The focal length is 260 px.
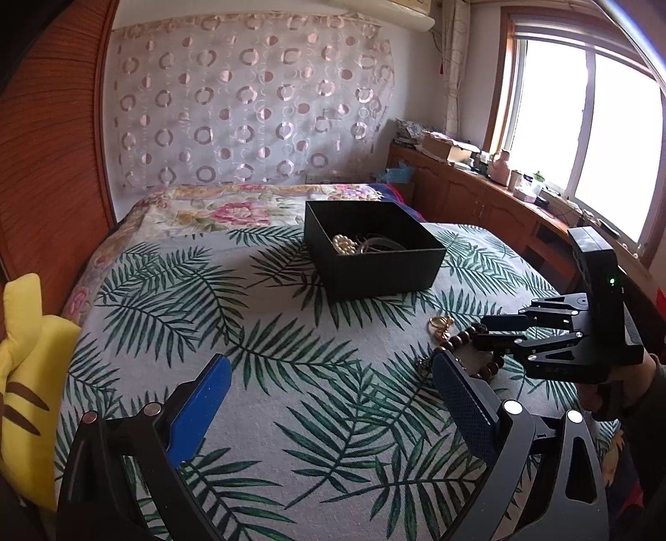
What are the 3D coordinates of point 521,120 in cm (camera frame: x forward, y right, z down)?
(125.0, 145.2, -125.1)

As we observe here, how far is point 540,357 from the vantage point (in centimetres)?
14.8

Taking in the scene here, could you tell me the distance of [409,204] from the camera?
1.922 m

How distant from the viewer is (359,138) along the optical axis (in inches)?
75.44

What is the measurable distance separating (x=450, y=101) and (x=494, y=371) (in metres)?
2.276

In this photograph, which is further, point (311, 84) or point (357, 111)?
point (357, 111)

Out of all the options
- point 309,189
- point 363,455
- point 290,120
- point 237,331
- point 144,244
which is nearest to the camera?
point 363,455

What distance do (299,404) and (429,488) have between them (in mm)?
112

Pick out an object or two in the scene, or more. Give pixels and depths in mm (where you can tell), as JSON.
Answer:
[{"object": "black open box", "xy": [375, 250]}, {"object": "wooden headboard", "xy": [50, 146]}, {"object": "yellow plush toy", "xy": [25, 354]}, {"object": "floral quilt", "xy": [217, 208], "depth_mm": 1059}, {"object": "brown wooden bead bracelet", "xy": [458, 339]}]

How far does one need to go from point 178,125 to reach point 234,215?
3.958ft

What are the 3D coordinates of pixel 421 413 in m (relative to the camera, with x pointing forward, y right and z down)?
(0.169, 0.067, 0.098)

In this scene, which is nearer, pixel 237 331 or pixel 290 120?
pixel 237 331

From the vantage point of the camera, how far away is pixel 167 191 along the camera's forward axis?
1059 millimetres

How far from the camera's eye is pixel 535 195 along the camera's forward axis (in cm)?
114.0

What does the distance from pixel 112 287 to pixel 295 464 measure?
0.909 feet

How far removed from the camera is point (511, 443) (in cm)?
4.7

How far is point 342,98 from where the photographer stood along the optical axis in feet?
5.469

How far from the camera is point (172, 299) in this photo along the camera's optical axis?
22.7cm
